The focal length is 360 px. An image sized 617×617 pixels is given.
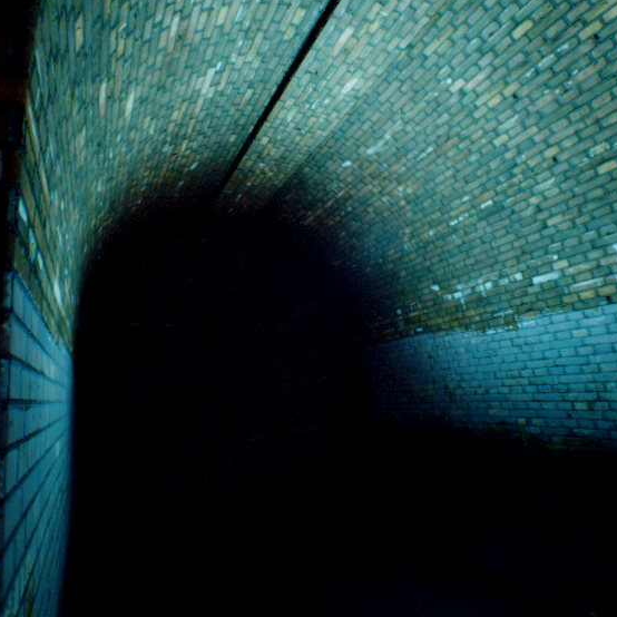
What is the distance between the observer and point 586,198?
366cm

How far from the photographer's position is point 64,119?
1.36 metres

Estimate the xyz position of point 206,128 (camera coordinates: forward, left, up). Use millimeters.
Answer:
(3752, 1088, 1903)

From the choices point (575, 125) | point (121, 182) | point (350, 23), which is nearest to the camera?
point (350, 23)

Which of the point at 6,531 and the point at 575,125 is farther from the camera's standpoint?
the point at 575,125

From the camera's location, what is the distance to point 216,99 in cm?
338

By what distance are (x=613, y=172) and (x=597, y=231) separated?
21.1 inches

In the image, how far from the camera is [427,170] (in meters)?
4.53

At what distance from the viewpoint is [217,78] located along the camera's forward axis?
311cm

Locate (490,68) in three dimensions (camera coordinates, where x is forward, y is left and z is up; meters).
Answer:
(3.45, -1.69, 2.24)

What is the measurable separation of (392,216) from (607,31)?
8.85 ft

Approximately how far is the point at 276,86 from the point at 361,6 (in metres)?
1.06

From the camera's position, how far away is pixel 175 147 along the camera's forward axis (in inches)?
145

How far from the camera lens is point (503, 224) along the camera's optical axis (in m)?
4.30

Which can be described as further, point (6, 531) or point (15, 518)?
point (15, 518)

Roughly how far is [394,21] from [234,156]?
2317 mm

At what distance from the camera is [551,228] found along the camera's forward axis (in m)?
3.95

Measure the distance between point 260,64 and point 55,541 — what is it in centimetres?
374

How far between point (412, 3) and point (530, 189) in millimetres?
2205

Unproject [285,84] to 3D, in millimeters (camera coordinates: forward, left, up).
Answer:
(3499, 232, 2184)

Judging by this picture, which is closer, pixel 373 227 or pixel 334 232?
pixel 373 227

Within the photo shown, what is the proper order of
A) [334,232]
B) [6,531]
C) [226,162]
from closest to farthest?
[6,531]
[226,162]
[334,232]

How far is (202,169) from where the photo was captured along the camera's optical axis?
15.0ft
